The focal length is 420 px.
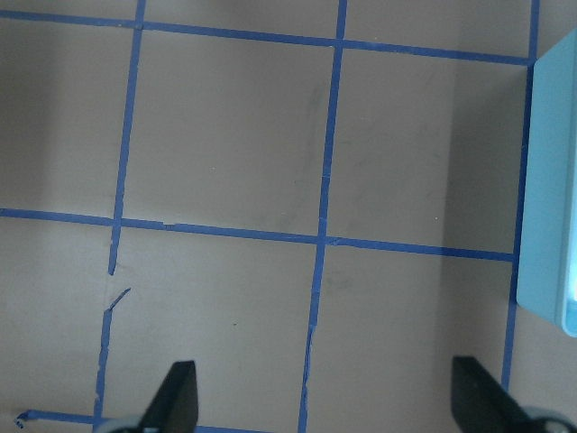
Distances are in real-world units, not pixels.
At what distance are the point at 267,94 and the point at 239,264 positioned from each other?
209 mm

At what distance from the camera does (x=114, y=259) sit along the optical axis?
1.642 feet

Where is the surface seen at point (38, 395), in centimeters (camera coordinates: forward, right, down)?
(49.7, -30.7, 21.9)

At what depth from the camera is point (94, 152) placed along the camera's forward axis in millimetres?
501

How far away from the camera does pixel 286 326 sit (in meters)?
0.503

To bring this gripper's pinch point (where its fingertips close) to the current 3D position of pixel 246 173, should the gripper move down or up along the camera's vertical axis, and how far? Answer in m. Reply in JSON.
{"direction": "up", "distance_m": 0.108}

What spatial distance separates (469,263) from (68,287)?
48.5 centimetres

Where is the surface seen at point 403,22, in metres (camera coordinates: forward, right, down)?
(0.508, 0.134, -0.234)

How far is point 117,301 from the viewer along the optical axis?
1.641ft

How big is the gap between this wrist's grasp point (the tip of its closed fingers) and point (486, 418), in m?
0.060

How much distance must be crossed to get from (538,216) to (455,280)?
117 mm

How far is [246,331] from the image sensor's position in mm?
502

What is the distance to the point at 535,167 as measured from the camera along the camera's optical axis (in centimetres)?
48.5

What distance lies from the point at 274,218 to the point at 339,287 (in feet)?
0.374

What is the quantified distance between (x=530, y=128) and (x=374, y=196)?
208mm

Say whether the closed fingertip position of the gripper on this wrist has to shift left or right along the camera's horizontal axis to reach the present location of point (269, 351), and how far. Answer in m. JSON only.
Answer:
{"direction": "left", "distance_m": 0.041}

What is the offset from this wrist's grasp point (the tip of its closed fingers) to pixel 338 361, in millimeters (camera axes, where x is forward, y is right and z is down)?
(343, 43, 118)

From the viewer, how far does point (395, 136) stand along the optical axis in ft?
1.663

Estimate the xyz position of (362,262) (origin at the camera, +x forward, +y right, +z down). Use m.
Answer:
(0.505, 0.083, 0.059)

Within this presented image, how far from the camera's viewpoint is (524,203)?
50.5cm

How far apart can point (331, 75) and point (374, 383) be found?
377 mm

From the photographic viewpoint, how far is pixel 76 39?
1.647 feet
